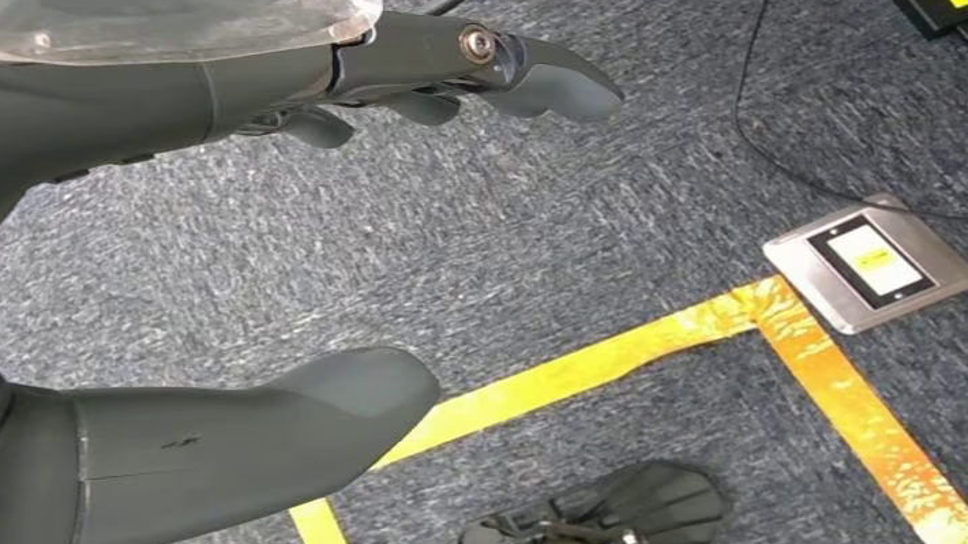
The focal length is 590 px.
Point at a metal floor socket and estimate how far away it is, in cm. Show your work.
Pixel: (869, 265)
Edge pixels: (850, 209), (894, 318)
Size in pixels = sqrt((894 - 850)^2 + (318 - 209)^2) = 118 px
True size: about 10.4 cm
Depth = focal length * true size / size in pixels = 590 * 10.4 / 118 = 52.0 cm
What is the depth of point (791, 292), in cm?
54.2
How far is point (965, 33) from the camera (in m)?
0.56
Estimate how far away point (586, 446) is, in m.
0.55
